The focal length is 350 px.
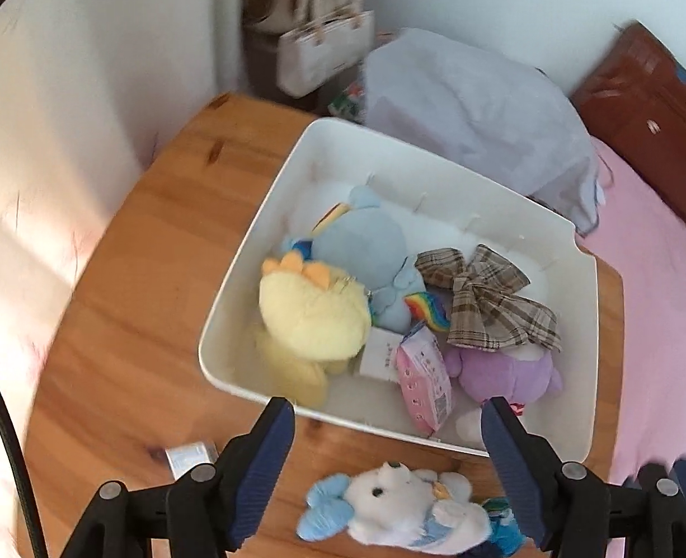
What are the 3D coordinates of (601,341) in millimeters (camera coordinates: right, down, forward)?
(333, 73, 349)

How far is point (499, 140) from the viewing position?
577 millimetres

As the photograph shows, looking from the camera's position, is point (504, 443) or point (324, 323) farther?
point (324, 323)

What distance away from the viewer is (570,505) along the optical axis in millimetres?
50

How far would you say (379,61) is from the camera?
57.0 centimetres

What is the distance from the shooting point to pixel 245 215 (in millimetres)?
340

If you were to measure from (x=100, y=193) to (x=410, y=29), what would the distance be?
65.7 centimetres

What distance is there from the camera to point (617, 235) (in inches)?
23.26

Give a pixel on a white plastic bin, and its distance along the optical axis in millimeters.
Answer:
[587, 344], 257 millimeters

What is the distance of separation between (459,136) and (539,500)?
643 mm

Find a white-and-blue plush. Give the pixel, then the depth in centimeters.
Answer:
(410, 507), 19.6 centimeters

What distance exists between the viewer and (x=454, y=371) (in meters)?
0.268

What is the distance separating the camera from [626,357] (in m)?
0.487

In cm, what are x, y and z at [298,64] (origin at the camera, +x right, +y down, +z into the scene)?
(-9.0, -38.5, 52.8)

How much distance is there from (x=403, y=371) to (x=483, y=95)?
0.583m

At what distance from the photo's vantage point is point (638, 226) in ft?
2.046

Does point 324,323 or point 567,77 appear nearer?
point 324,323

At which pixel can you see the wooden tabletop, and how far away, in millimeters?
[159, 289], 297 millimeters

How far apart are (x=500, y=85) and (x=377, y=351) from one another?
0.614 meters

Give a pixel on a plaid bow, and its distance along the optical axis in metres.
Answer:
(487, 299), 0.275 metres

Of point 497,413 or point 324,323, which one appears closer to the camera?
point 497,413
